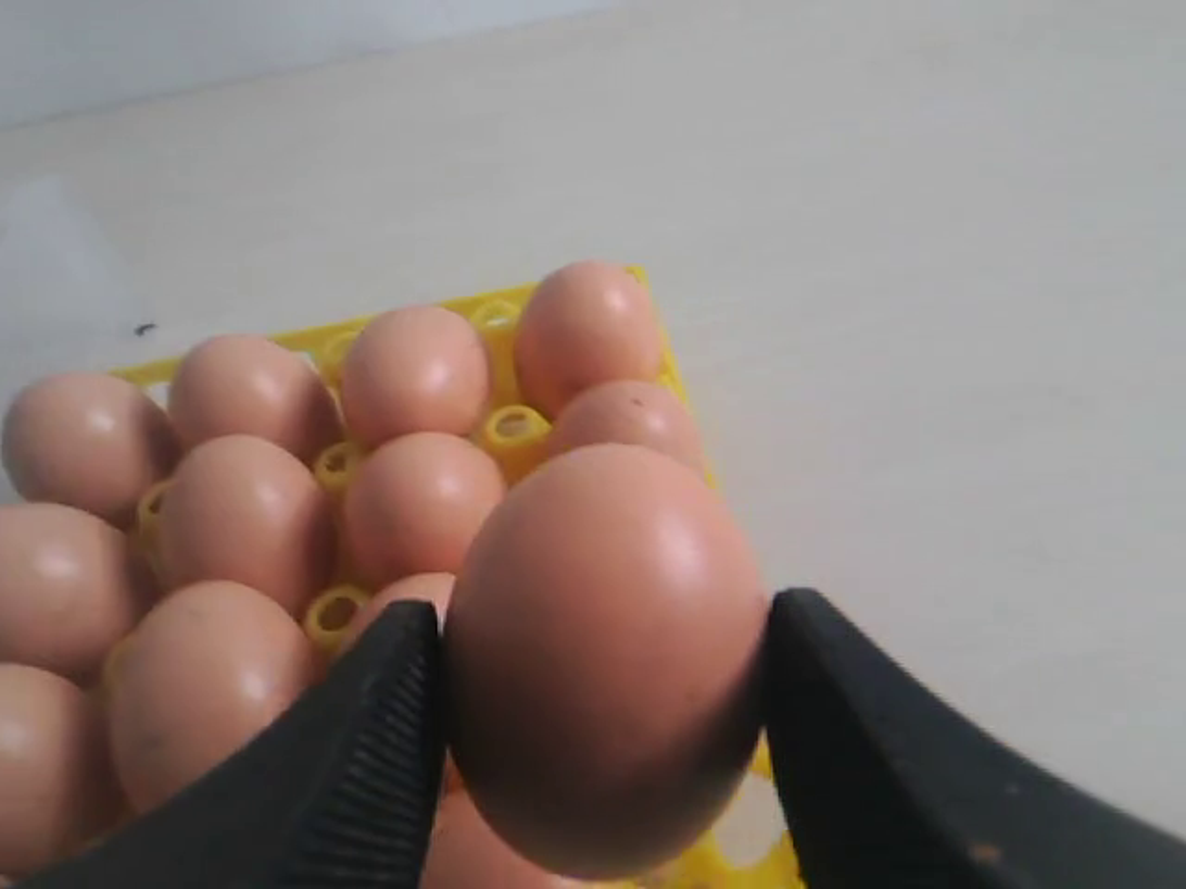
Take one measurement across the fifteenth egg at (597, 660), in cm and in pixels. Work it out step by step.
Real size ≈ 3.6 cm
Edge pixels: (447, 649), (754, 672)
Apparent size = √((754 - 447)² + (672 - 649)²) = 308 px
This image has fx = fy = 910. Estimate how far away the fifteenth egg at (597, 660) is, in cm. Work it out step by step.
Depth = focal length × real size / apparent size = 910 × 3.6 / 308 = 10.6 cm
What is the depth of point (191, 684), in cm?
18.3
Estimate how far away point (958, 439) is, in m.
0.295
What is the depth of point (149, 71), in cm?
50.5
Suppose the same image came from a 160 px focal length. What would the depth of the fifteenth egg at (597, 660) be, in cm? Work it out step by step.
Depth = focal length × real size / apparent size = 160 × 3.6 / 308 = 1.9 cm
